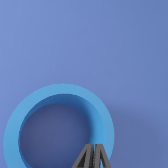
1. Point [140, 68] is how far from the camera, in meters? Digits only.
0.266
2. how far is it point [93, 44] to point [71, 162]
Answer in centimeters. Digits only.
16.0
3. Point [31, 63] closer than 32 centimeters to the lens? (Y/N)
Y
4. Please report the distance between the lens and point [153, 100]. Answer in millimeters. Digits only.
255
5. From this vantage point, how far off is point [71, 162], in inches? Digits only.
7.7
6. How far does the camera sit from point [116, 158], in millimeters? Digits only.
210
